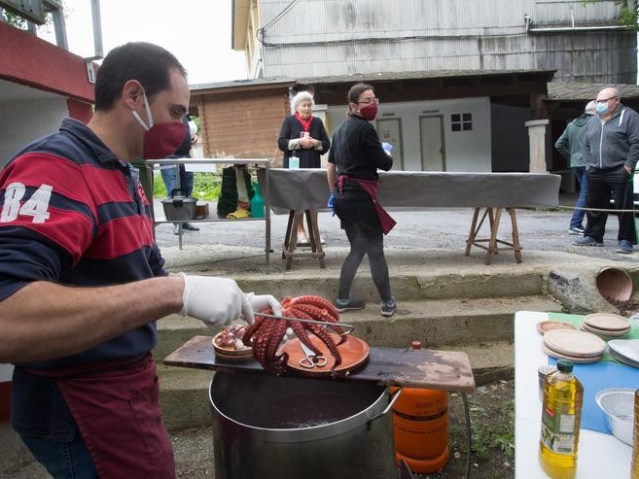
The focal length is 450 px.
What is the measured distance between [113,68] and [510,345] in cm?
383

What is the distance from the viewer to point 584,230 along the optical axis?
6.94 metres

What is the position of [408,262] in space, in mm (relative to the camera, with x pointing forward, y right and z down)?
(5156, 1022, 269)

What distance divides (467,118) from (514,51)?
6.41 meters

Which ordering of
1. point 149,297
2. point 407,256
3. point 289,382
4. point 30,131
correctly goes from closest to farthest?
point 149,297 → point 289,382 → point 30,131 → point 407,256

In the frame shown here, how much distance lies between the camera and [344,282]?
411cm

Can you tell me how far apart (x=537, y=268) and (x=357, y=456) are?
3.69m

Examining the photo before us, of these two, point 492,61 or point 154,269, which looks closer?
point 154,269

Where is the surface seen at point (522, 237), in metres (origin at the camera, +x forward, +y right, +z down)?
(7.35, 3.36, -0.03)

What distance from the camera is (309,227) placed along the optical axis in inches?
204

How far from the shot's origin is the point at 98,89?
149cm

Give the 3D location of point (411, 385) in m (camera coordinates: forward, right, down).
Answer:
(1.83, 0.38, 0.60)

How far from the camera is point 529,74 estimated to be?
12632mm

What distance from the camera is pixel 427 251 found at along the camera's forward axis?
19.1 feet

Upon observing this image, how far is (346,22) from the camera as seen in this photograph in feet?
58.3

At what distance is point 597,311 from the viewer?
12.7 feet

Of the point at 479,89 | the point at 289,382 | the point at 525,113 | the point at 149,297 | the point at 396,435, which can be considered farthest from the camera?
the point at 525,113

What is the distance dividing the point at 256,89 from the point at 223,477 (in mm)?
13476

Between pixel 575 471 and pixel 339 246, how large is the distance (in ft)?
16.5

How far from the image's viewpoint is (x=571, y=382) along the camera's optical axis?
1.28 metres

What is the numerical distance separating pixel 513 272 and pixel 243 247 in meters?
3.45

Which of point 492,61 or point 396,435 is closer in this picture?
point 396,435

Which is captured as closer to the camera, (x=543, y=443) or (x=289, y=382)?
(x=543, y=443)
